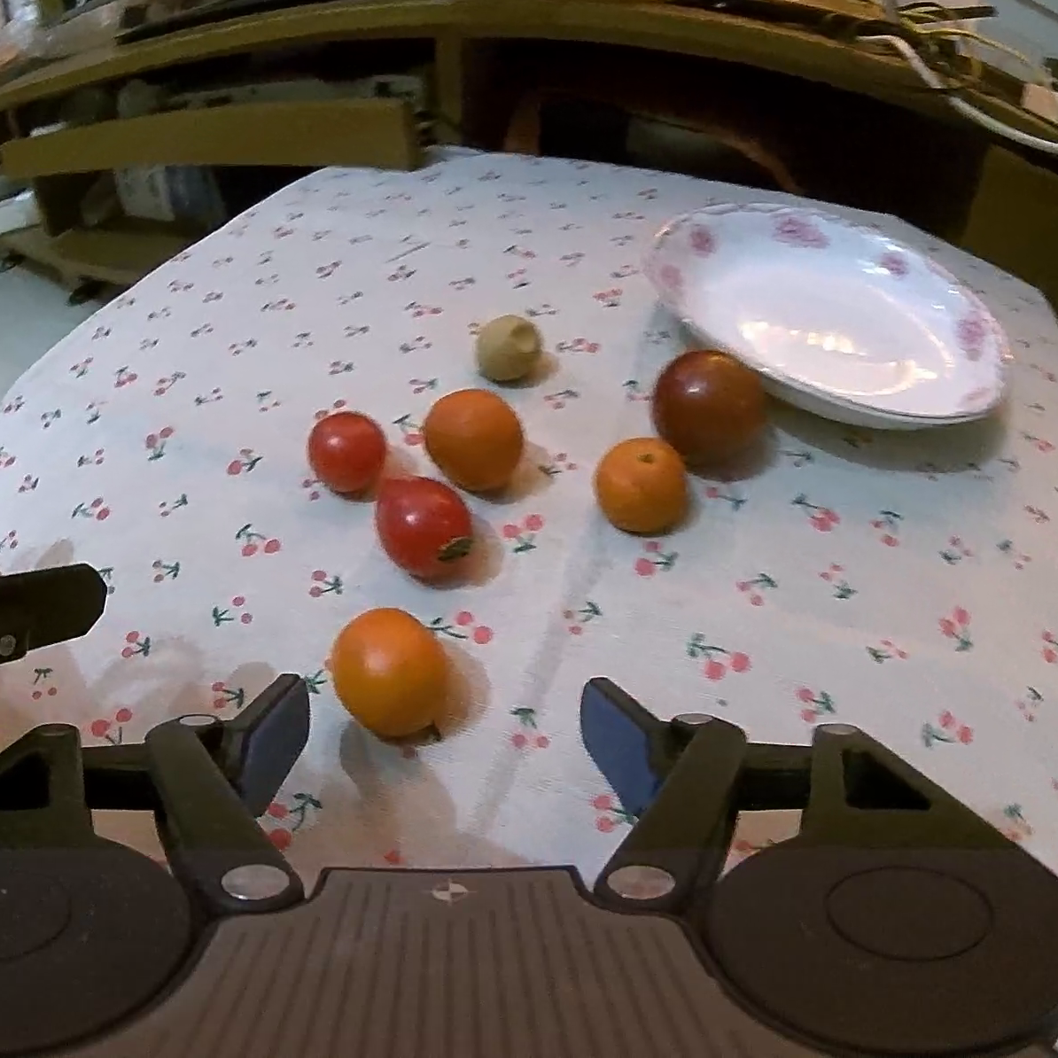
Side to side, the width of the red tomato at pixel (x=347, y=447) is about 1 inch.
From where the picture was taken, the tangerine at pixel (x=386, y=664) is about 6 inches away.
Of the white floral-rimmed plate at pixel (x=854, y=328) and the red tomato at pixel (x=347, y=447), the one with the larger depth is the white floral-rimmed plate.
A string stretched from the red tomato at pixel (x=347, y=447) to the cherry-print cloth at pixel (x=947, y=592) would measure 8 inches.
